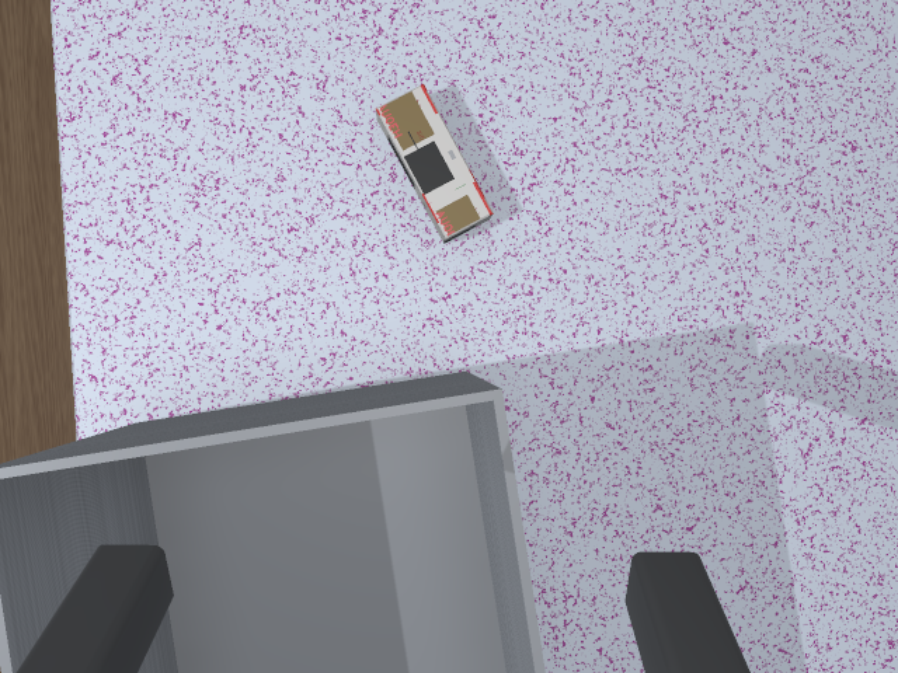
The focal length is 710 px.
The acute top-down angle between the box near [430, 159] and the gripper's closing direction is 61°.
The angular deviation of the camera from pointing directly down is 4°.
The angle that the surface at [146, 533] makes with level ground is 90°.
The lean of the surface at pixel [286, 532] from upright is 90°.
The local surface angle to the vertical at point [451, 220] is 90°.
